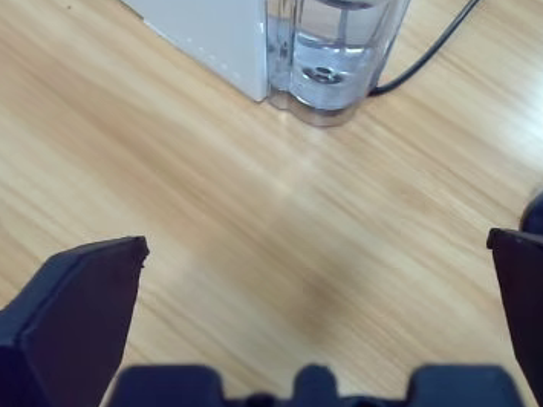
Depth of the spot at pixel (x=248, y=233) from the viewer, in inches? Its depth is about 13.7 in.
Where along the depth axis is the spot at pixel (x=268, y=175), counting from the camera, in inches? 14.4 in.
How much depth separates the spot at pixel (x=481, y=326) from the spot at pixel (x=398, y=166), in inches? Roughly 2.0 in.
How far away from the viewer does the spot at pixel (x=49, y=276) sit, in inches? The camera is 3.7 in from the spot at pixel (x=49, y=276).
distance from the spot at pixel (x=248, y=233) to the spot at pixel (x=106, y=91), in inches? About 6.5 in, straight-line.
